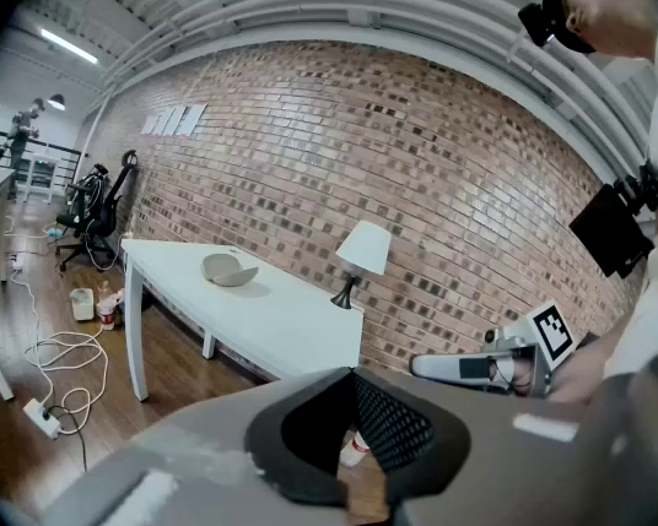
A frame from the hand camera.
Compared with the spot at <373, 288>, is the spot at <206, 242> farther from the camera? Yes or no? yes
Guess how far the spot at <297, 253> is from the lens. Roughly is fine. about 944 mm
I need to know which is nearer the camera, the spot at <481, 145> or the spot at <226, 380>. the spot at <481, 145>
Need depth of the spot at <185, 204> from the camera. Roughly is fine. about 1135 mm
